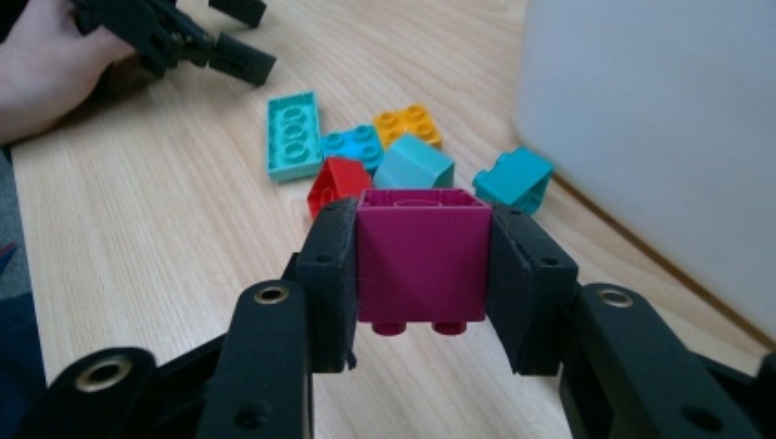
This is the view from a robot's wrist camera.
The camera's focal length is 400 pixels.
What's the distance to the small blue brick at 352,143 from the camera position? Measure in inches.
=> Roughly 8.6 in.
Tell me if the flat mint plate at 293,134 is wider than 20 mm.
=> Yes
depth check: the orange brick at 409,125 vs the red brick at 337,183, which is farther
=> The orange brick is the more distant one.
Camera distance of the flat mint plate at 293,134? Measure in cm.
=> Close to 24.4 cm.
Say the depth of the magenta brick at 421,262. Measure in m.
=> It's 0.095 m away.
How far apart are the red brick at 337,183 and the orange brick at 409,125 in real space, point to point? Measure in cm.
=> That's roughly 6.4 cm.
